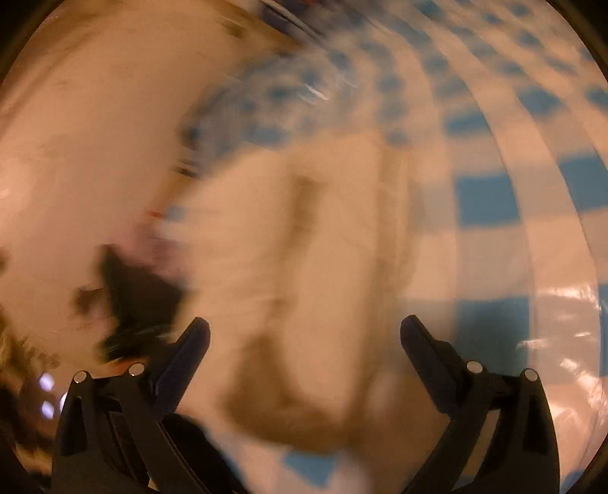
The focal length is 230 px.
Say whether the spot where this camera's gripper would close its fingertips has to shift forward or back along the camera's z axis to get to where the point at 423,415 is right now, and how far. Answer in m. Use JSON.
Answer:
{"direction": "back", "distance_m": 0.027}

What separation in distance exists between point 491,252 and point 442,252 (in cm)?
4.0

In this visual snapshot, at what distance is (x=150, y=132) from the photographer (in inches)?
30.04

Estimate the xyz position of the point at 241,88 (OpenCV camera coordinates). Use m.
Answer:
(-0.205, -0.541, 0.602)

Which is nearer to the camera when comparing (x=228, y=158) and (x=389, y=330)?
(x=389, y=330)

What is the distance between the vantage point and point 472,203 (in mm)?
149

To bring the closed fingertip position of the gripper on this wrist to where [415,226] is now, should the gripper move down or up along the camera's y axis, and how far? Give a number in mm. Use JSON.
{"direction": "up", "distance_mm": 60}

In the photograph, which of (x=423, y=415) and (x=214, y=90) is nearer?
(x=423, y=415)

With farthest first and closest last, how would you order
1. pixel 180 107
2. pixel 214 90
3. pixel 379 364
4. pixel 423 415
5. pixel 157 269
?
pixel 180 107 → pixel 214 90 → pixel 157 269 → pixel 379 364 → pixel 423 415

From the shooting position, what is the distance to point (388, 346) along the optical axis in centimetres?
14.7

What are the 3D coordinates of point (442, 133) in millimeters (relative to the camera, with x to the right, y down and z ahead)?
(154, -135, 201)

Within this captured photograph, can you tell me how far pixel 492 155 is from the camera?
0.146 metres

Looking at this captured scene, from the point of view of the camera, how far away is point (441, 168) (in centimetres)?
18.5

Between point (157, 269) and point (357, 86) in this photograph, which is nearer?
point (357, 86)

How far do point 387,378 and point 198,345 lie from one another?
0.119m

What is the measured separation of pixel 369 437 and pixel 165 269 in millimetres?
546

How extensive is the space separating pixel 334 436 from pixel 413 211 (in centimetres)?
18.5

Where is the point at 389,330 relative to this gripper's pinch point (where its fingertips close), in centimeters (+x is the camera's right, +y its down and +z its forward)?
(6.0, 1.7, 2.4)

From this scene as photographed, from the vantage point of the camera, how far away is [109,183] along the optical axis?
66.7 centimetres

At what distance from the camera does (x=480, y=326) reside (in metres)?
0.109

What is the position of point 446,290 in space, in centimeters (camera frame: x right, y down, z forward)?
(9.7, 2.5, 13.7)

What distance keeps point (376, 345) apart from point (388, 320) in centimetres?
2.1

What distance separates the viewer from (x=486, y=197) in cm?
14.1

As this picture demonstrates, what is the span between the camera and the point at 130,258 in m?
0.510

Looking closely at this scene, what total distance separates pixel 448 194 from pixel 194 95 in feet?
4.048

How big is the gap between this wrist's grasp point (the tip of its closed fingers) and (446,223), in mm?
131

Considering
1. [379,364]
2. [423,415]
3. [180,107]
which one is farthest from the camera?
[180,107]
